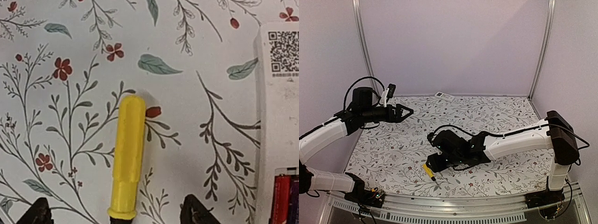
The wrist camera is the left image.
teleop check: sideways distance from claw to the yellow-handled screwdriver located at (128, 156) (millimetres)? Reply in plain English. 9 mm right to line up with the yellow-handled screwdriver located at (128, 156).
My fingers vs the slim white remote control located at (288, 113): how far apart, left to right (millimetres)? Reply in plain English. That's 99 mm right.
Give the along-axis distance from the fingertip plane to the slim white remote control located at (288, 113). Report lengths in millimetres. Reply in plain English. Estimated 42 mm.
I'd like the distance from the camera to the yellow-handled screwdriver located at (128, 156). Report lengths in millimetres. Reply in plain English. The yellow-handled screwdriver located at (128, 156) sits about 158 mm away.
